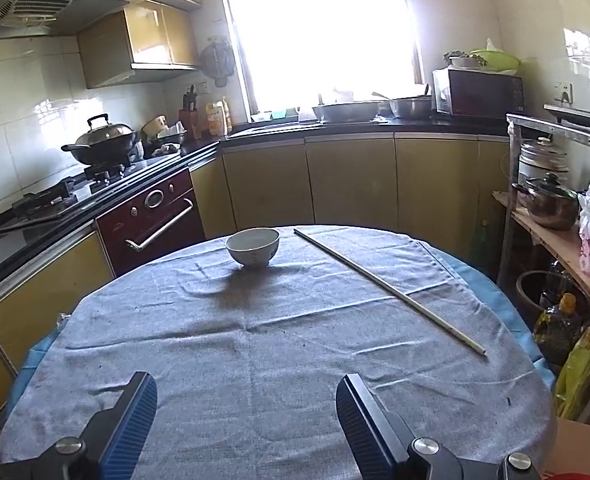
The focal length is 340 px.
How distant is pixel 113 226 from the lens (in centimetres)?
89.2

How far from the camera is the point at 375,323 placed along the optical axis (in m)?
0.50

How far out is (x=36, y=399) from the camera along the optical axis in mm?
383

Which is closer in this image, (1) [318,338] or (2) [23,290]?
(1) [318,338]

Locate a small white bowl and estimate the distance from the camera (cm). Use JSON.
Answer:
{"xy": [252, 247], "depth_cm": 72.8}

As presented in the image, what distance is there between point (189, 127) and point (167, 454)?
2053 millimetres

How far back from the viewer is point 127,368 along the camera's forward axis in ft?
1.49

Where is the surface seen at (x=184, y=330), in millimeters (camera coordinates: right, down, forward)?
(-181, 149, 533)

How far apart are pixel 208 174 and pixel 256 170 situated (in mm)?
261

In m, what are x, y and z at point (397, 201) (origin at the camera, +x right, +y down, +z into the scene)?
(0.500, -0.196, 1.617)

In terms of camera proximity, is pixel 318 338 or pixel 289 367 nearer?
pixel 289 367

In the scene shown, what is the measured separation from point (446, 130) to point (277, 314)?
53.68 inches

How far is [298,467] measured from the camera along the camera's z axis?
0.30m

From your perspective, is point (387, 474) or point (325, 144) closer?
point (387, 474)

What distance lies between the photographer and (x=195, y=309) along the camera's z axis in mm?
590

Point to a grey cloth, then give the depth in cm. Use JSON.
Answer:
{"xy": [266, 339], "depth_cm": 49.6}

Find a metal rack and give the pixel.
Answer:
(573, 227)

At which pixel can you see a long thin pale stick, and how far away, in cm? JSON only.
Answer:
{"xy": [391, 291], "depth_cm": 57.7}

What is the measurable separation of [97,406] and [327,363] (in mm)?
332

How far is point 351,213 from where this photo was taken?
1689 millimetres

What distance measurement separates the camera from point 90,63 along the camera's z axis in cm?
136.0
